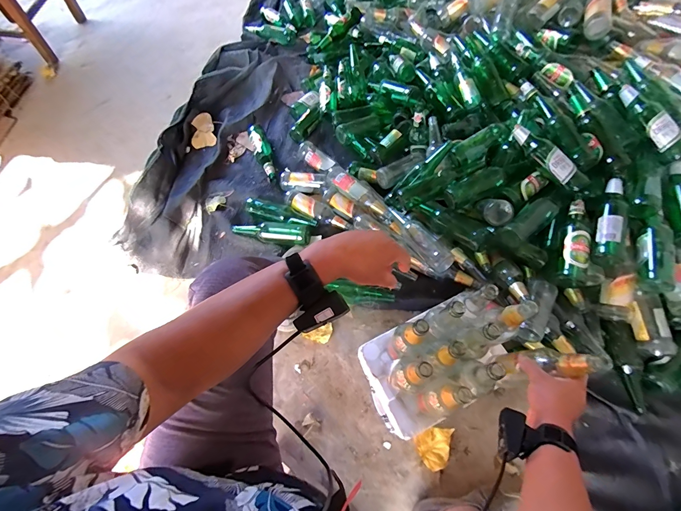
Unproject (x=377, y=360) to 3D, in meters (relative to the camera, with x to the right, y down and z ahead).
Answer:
(0.094, 0.265, 0.805)

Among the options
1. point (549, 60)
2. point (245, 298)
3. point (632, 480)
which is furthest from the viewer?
point (549, 60)

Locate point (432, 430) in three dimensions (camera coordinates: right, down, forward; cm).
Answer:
(24.3, 46.4, 84.5)

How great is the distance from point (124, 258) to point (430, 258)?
3.464 ft

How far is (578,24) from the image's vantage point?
1.092 m

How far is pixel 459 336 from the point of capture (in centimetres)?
65.2

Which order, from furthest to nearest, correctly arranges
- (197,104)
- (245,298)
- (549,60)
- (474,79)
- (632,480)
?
(197,104), (474,79), (549,60), (632,480), (245,298)

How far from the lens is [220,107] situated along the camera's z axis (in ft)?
4.799

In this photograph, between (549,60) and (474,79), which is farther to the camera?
(474,79)

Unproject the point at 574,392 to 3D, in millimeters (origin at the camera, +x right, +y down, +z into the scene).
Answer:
(397, 233, 540)

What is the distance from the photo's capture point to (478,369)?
0.579m

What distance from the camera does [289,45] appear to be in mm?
1721

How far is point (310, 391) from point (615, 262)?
87.8cm

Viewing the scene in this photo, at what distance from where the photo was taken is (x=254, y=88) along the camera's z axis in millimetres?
1512

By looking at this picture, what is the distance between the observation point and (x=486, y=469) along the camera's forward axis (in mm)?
812

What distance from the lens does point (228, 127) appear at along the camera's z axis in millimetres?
1401

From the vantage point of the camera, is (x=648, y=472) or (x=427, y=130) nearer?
(x=648, y=472)

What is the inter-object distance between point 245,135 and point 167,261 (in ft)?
2.062

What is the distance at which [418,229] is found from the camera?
1025 millimetres

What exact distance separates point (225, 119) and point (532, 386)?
145.9cm

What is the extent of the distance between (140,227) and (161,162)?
257mm

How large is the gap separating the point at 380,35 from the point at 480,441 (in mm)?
1709

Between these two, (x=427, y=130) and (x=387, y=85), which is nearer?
(x=427, y=130)
